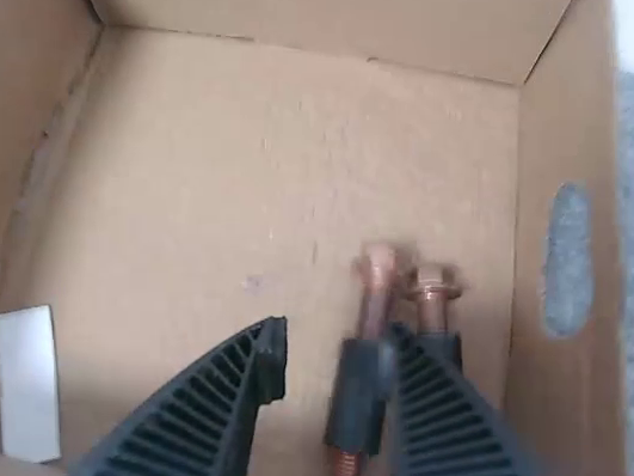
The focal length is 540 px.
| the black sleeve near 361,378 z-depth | 168 mm |
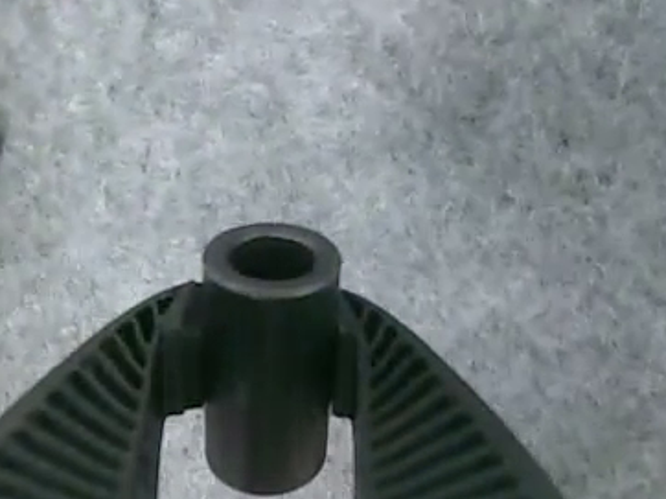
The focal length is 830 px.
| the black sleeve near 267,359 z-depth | 118 mm |
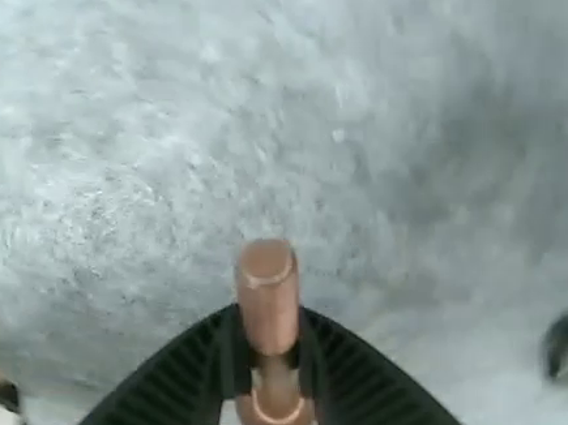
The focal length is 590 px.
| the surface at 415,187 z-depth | 159 mm |
